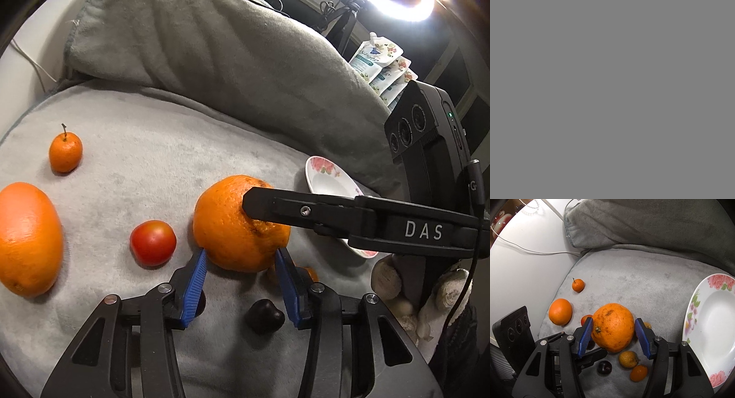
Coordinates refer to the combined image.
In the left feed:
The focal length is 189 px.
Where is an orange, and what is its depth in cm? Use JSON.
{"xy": [226, 226], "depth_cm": 11.3}
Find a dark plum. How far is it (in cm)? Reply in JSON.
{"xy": [263, 315], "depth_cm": 11.4}
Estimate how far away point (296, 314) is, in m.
0.065
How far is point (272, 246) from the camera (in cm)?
11.9
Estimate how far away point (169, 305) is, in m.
0.068
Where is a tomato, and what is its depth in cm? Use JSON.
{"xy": [152, 241], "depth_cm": 10.8}
